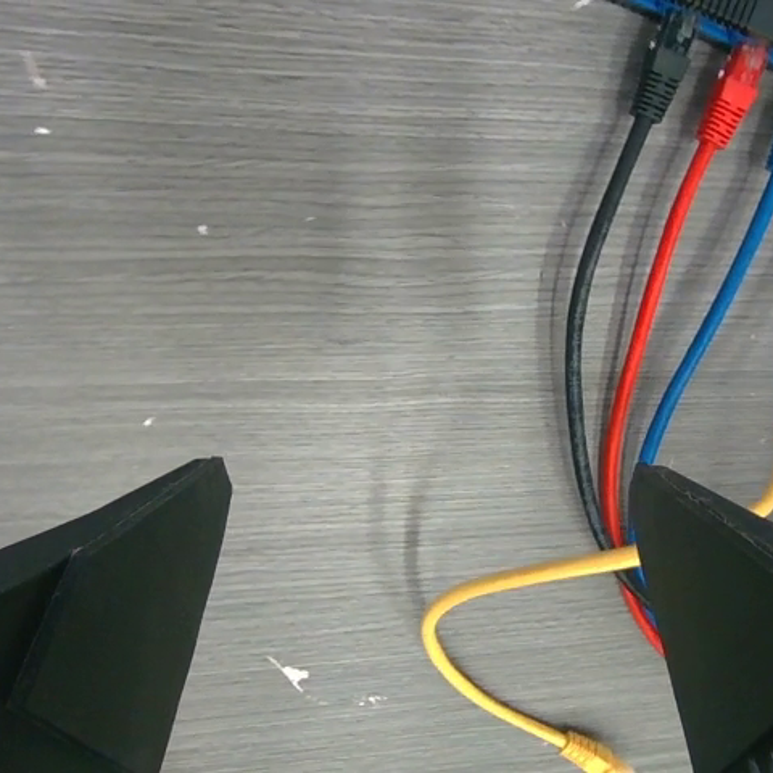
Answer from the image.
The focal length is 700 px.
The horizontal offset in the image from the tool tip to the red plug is 11 cm right.
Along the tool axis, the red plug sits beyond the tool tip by 15 cm.
